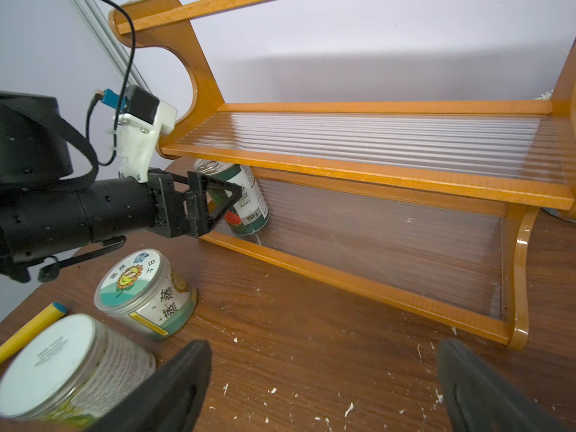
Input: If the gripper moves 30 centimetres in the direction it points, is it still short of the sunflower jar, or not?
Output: no
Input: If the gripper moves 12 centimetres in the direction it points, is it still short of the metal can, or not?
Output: yes
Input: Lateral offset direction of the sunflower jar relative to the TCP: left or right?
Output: left
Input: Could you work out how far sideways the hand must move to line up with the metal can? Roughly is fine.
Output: left: 11 centimetres
